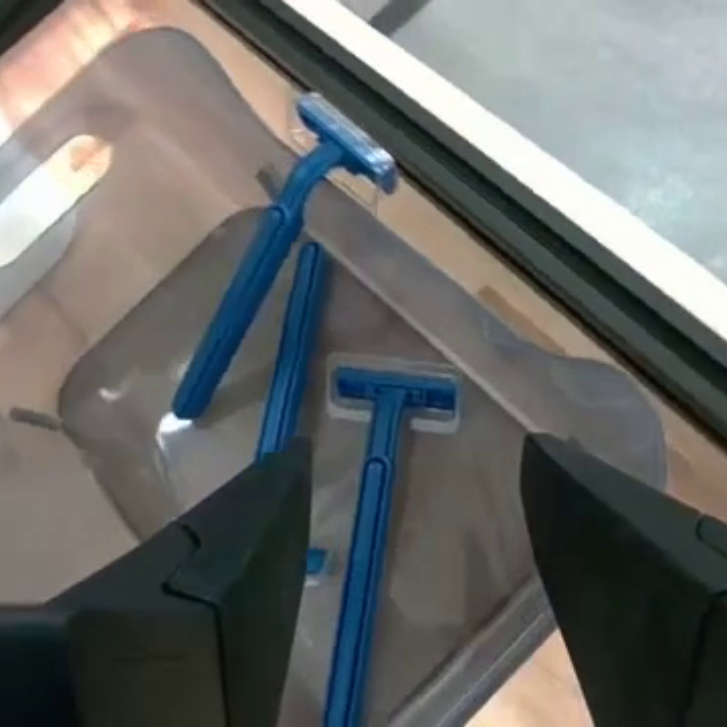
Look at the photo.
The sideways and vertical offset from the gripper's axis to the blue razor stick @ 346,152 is 1.6cm to the left and 4.5cm up.
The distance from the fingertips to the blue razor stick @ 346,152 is 11.0cm.
